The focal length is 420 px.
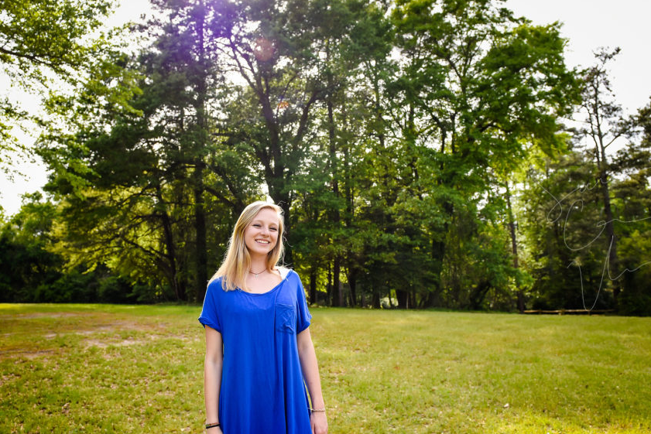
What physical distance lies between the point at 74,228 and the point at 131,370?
18.7m

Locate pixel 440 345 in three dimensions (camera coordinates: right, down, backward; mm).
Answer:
(3297, 3694, -11697)

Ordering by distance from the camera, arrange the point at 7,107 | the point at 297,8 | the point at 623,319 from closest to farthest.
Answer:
the point at 7,107 < the point at 623,319 < the point at 297,8

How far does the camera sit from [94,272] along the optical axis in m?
37.5

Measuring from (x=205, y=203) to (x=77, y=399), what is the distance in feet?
65.9

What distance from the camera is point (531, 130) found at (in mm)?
25192

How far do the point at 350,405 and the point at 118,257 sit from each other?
88.8ft

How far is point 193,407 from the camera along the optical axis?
708 centimetres

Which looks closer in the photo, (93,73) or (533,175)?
(93,73)

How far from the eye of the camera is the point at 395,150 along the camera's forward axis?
25757 mm

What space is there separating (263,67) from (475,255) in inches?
675

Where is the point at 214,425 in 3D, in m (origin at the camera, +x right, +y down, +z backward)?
(-0.61, 1.15, -2.31)

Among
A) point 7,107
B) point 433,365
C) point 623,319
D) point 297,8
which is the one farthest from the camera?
point 297,8

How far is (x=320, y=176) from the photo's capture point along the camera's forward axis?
73.2 feet

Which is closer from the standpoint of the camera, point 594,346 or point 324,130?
point 594,346

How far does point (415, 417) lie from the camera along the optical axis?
660 centimetres

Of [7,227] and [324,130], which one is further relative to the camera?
[7,227]

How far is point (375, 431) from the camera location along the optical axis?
610cm

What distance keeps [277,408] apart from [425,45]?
28207mm

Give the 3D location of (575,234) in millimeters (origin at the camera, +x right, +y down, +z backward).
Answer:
(17102, 1166, -27590)

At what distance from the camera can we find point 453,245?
2776 cm

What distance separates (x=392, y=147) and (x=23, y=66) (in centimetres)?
1811

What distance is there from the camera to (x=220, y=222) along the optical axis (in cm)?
2765
